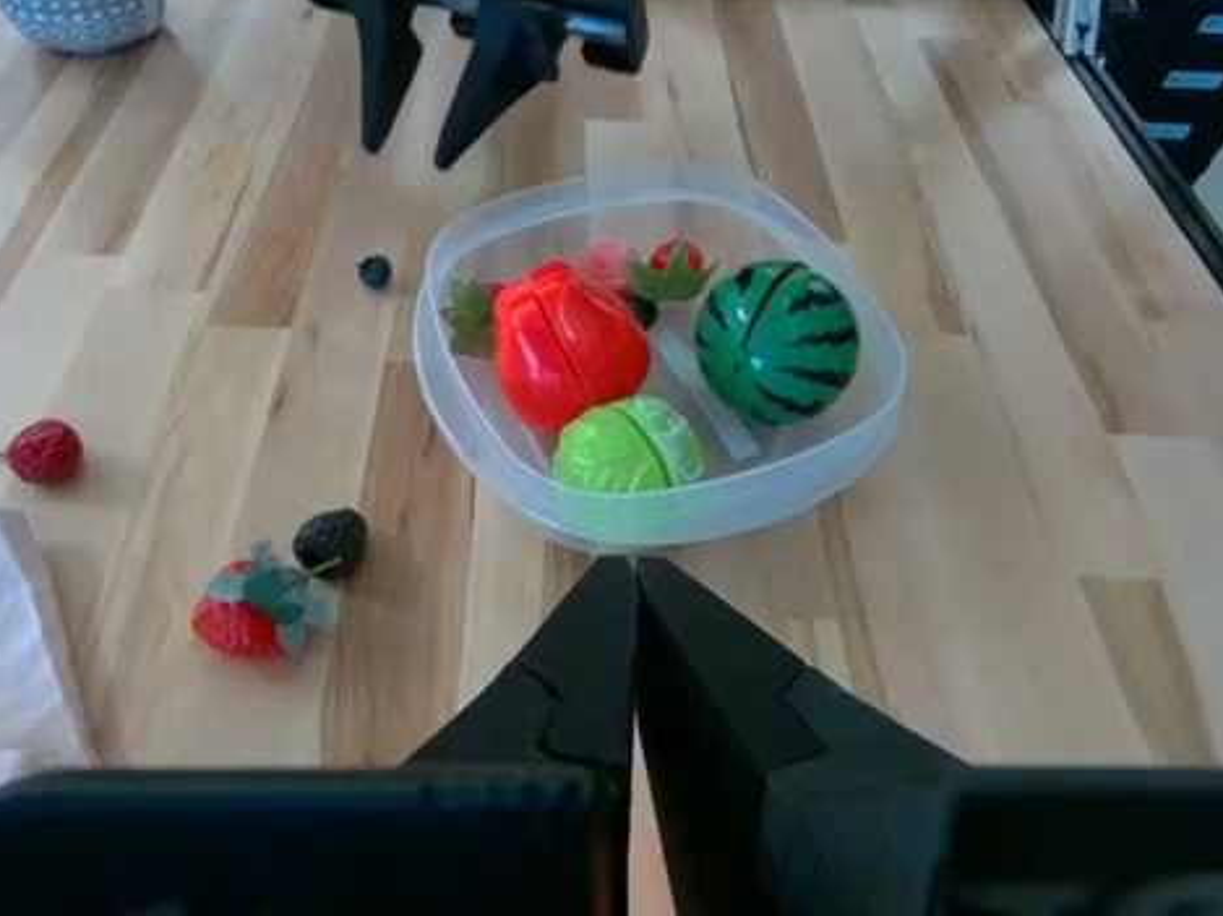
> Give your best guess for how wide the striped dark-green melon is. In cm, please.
Looks like 5.8 centimetres.
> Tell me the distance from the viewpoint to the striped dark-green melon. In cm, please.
About 30.2 centimetres.
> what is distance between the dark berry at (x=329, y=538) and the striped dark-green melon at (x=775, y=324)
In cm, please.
17.5 centimetres
